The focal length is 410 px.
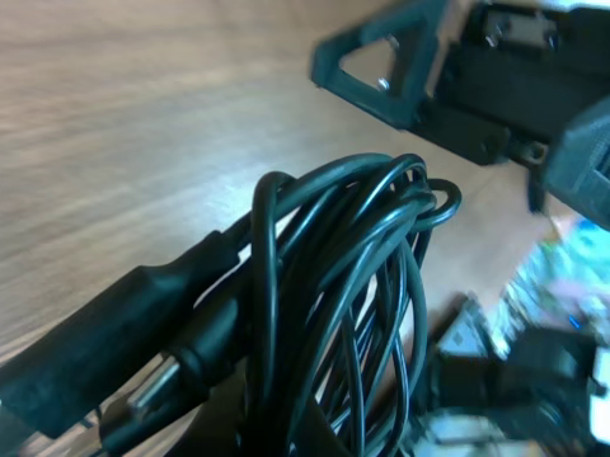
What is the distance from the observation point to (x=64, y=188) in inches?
10.46

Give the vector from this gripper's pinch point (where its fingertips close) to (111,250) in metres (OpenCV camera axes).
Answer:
(-0.127, -0.018, 0.184)

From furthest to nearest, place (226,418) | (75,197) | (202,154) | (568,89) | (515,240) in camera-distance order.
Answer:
(515,240)
(202,154)
(75,197)
(568,89)
(226,418)

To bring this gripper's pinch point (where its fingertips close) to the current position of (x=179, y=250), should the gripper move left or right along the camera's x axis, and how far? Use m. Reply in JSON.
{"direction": "left", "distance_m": 0.088}

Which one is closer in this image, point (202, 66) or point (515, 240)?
point (202, 66)

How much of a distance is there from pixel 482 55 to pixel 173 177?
0.229 m

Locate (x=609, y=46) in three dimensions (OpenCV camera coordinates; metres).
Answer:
(0.107, -0.064, 0.155)

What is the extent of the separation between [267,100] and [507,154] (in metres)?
0.270

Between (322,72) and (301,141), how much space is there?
0.261 meters

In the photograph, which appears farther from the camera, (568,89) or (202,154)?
(202,154)

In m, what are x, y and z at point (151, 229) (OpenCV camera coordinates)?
(-0.116, 0.000, 0.302)

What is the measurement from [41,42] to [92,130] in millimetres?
70

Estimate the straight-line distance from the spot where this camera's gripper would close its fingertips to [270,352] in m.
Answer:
0.017

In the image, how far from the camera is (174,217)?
0.317 metres

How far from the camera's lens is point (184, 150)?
1.099ft

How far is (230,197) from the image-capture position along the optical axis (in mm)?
356

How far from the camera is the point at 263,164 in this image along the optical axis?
388 mm

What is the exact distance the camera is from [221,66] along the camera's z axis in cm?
38.0

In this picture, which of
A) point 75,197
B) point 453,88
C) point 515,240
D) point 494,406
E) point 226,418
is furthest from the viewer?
point 515,240

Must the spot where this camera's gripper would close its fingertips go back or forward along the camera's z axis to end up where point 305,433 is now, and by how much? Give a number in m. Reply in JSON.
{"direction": "back", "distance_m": 0.035}

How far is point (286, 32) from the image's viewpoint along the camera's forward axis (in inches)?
17.70

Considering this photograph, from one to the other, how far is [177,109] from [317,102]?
17.5cm

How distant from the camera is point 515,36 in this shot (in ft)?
0.599

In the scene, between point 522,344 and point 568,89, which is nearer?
point 568,89

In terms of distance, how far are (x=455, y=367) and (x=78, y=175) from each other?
381 mm

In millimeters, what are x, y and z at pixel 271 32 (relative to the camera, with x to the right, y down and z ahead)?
(-37, -208, 434)

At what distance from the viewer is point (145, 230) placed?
11.75 inches
